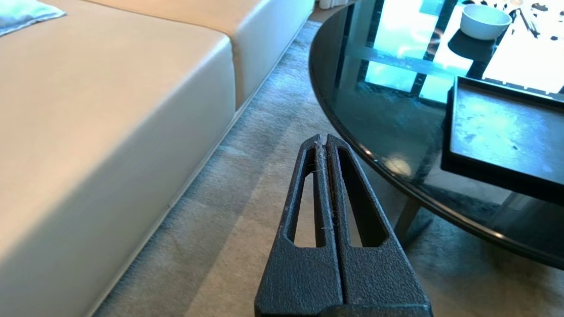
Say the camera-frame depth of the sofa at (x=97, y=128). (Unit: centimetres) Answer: Approximately 56.2 centimetres.
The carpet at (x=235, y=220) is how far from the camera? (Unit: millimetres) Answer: The depth is 934 millimetres.
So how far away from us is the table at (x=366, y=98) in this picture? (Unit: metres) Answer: Depth: 0.623 metres.
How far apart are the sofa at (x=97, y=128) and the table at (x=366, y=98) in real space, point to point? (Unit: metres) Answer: It's about 0.471 metres.
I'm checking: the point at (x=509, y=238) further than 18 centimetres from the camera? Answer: Yes
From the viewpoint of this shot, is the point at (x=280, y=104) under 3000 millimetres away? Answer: Yes
